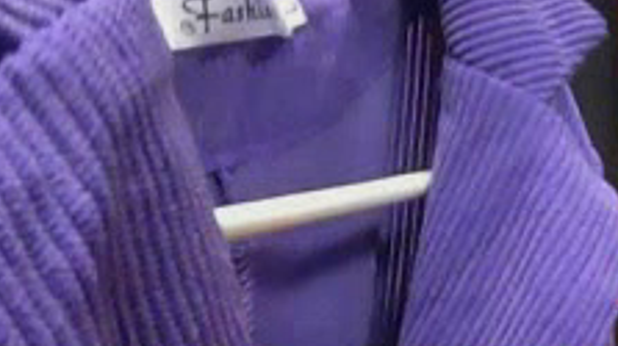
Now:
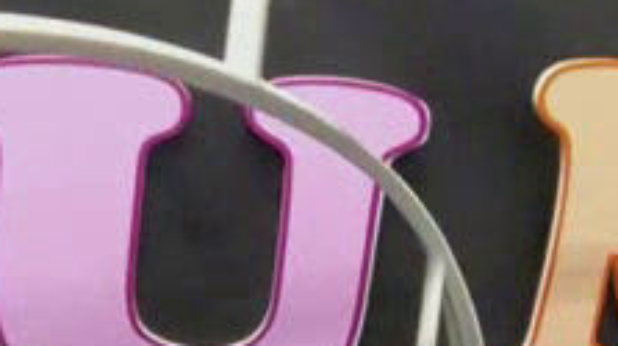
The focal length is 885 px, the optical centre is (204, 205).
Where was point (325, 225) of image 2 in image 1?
hidden
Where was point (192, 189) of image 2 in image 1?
hidden
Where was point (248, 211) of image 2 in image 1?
hidden
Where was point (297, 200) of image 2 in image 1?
hidden
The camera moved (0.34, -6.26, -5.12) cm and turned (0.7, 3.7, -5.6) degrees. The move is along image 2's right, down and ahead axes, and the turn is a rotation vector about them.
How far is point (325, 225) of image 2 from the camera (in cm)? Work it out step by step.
Match in image 1: hidden, so can't triangulate
Depth ≈ 60.2 cm
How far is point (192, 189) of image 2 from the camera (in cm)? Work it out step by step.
Match in image 1: hidden, so can't triangulate
Depth ≈ 59.0 cm
